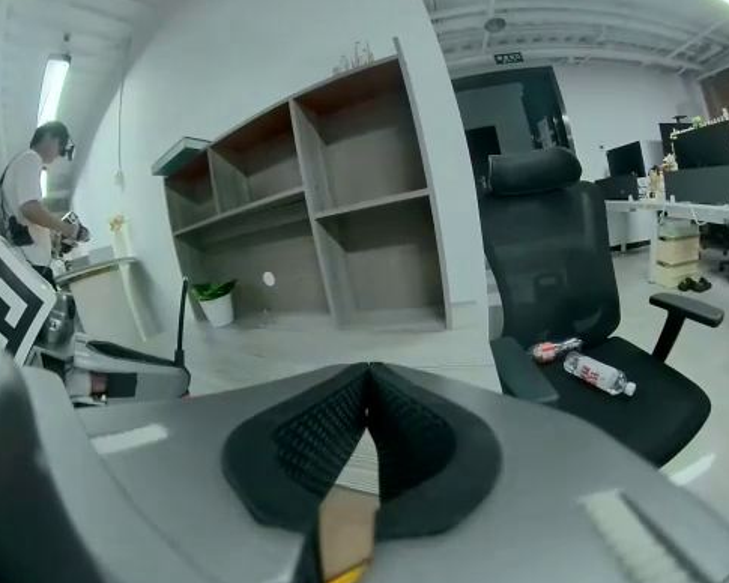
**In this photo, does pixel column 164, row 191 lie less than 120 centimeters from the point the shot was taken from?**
yes

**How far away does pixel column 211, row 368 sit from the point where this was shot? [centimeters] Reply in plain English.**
I'd say 45.3 centimeters.

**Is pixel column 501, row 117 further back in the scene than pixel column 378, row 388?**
yes

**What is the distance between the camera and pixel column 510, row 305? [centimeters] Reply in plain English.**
I'd say 66.2 centimeters.

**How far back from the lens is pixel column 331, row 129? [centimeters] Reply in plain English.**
Maybe 49.3 centimeters.

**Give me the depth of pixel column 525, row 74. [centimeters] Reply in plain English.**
Pixel column 525, row 74 sits about 173.0 centimeters away.

